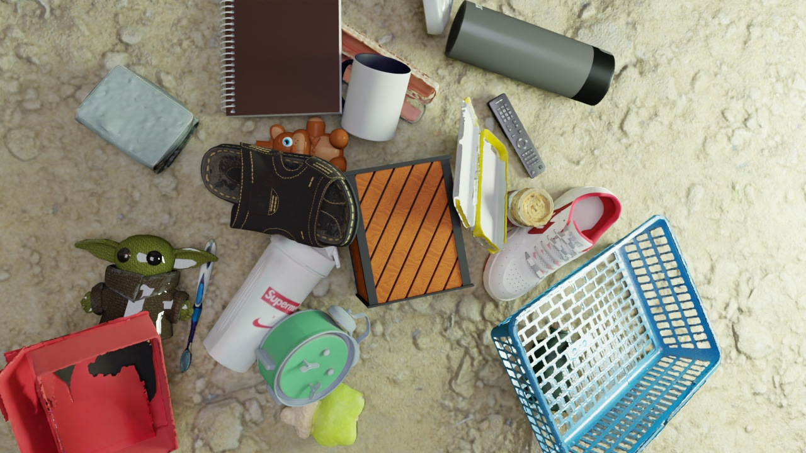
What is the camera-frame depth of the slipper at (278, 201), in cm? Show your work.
Edges: (202, 179), (356, 210)
Real span across the line of sight: about 19.9 cm
Span in pixels = sqrt((356 - 202)^2 + (210 - 179)^2) = 157 px
Focal length: about 580 px
Distance from the camera = focal length * real span / span in pixels = 580 * 19.9 / 157 = 73.5 cm
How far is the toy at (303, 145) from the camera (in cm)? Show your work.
Edges: (256, 141), (346, 169)
Real span across the line of sight: about 13.2 cm
Span in pixels = sqrt((346 - 256)^2 + (169 - 141)^2) = 94 px
Distance from the camera = focal length * real span / span in pixels = 580 * 13.2 / 94 = 81.4 cm
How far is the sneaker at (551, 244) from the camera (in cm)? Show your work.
Edges: (485, 289), (616, 196)
Real span across the line of sight: about 23.8 cm
Span in pixels = sqrt((616 - 485)^2 + (289 - 196)^2) = 161 px
Distance from the camera = focal length * real span / span in pixels = 580 * 23.8 / 161 = 85.7 cm
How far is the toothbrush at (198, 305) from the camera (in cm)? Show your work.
Edges: (212, 239), (182, 372)
Real span across the line of sight: about 18.9 cm
Span in pixels = sqrt((212 - 182)^2 + (372 - 239)^2) = 136 px
Distance from the camera = focal length * real span / span in pixels = 580 * 18.9 / 136 = 80.6 cm
